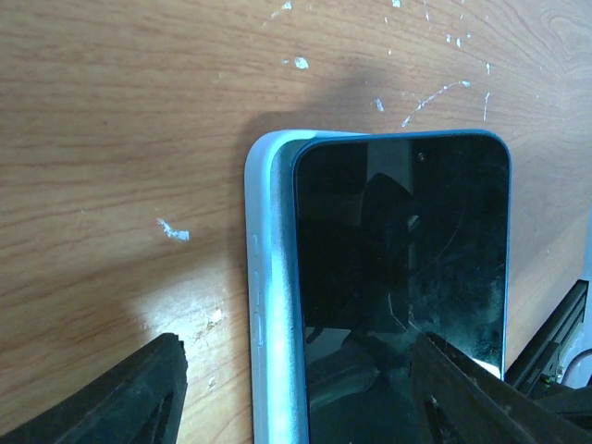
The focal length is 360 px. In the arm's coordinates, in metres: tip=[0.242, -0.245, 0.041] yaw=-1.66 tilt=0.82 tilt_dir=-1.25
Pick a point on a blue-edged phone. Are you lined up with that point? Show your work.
Blue-edged phone: pixel (376, 233)
Where the gripper would land if it went straight down: (228, 320)
Gap right in the picture ≈ 0.037 m
Gap up in the picture ≈ 0.028 m
Picture right, in the arm's axes = (cos(yaw), sin(yaw)) = (cos(-1.66), sin(-1.66)) = (-0.089, -0.996)
Picture up, in the arm's axes = (-sin(yaw), cos(yaw)) = (0.996, -0.089)
Move = gap right × picture right + gap up × picture up = 0.037 × (-0.089, -0.996) + 0.028 × (0.996, -0.089) = (0.025, -0.039) m
Target = tip + move = (0.242, -0.245) + (0.025, -0.039) = (0.267, -0.284) m
Length of the move = √(0.025² + (-0.039)²) = 0.046 m
Lined up (within 0.02 m)? 0.046 ≥ 0.02, so no
